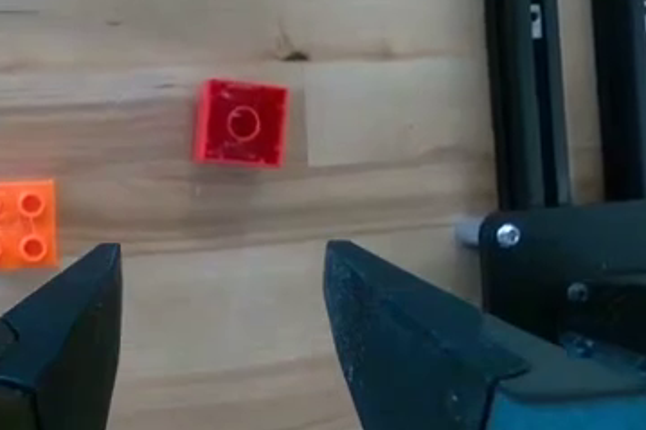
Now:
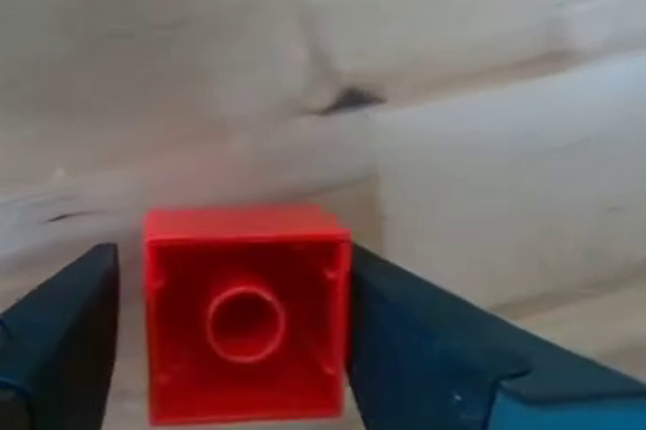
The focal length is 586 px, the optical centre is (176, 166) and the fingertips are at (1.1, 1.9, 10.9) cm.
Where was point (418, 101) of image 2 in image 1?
[326, 63]
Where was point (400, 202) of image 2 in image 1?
[316, 105]
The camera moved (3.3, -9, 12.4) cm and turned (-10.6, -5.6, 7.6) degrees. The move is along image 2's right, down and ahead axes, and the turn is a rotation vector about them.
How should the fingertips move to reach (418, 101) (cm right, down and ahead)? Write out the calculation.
Match in image 1: (326, 63)
Lens distortion: small
With the camera's turn undone = (326, 63) rotated by (10.6, 5.6, -7.6) degrees = (375, -84)
Parallax in y = -84 - 101 = -185 px
Pixels from centre = -84 - 166 = -250 px
Depth = (focal length * move down - pixels from centre * move ahead) / parallax = (586 * (-9) - (-250) * 12.4) / (-185) = (-5274 - (-3100)) / (-185) = -2174 / (-185) = 11.8 cm
Right of the camera = (x - centre x) * depth / focal length = (418 - 176) * 11.8 / 586 = 4.9 cm
Down from the camera = (y - centre y) * depth / focal length = (101 - 166) * 11.8 / 586 = -1.3 cm
Offset = (right, down, depth) - fingertips = (4.9, -1.3, 11.8) - (1.1, 1.9, 10.9) = (3.8, -3.2, 0.9) cm
Between the fingers? no
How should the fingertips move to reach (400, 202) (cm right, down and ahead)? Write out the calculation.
Match in image 1: (316, 105)
Lens distortion: small
With the camera's turn undone = (316, 105) rotated by (10.6, 5.6, -7.6) degrees = (368, -35)
Parallax in y = -35 - 202 = -237 px
Pixels from centre = -35 - 166 = -201 px
Depth = (focal length * move down - pixels from centre * move ahead) / parallax = (586 * (-9) - (-201) * 12.4) / (-237) = (-5274 - (-2492.4)) / (-237) = -2781.6 / (-237) = 11.7 cm
Right of the camera = (x - centre x) * depth / focal length = (400 - 176) * 11.7 / 586 = 4.5 cm
Down from the camera = (y - centre y) * depth / focal length = (202 - 166) * 11.7 / 586 = 0.7 cm
Offset = (right, down, depth) - fingertips = (4.5, 0.7, 11.7) - (1.1, 1.9, 10.9) = (3.4, -1.2, 0.8) cm
Between the fingers? maybe
